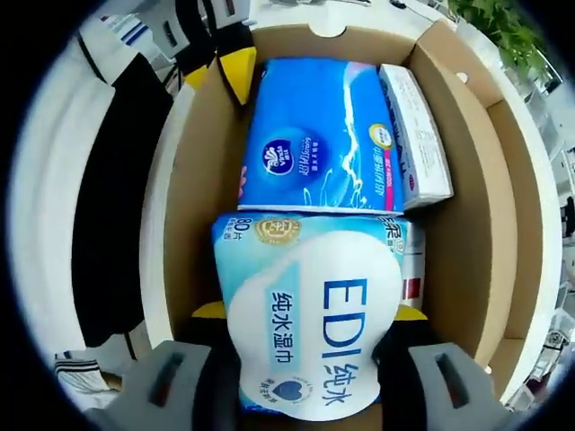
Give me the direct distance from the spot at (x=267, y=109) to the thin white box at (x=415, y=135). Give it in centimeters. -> 9.6 centimeters
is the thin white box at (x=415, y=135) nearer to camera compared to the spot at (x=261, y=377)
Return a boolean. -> False
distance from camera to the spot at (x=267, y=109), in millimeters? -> 106 millimeters
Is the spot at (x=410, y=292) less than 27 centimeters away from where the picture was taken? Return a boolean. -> True
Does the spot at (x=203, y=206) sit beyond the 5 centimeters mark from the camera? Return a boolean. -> True
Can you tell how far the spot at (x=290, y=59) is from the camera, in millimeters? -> 114 millimeters
